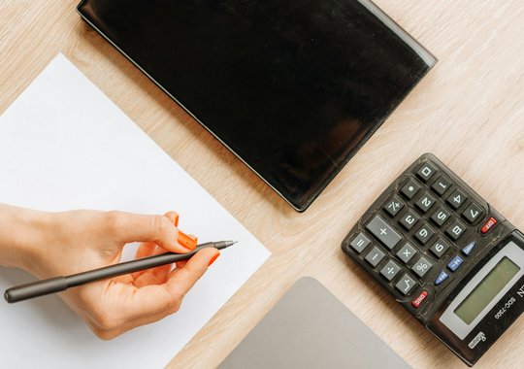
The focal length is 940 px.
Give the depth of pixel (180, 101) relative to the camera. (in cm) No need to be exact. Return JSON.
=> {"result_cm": 67}
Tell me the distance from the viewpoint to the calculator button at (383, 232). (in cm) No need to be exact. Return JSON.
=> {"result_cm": 65}
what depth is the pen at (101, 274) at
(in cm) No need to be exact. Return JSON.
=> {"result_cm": 61}
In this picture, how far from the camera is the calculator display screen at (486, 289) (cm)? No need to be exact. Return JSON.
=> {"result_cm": 65}
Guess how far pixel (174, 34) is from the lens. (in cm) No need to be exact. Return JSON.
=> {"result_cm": 66}
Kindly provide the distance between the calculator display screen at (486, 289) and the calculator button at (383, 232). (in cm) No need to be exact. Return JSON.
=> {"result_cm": 8}
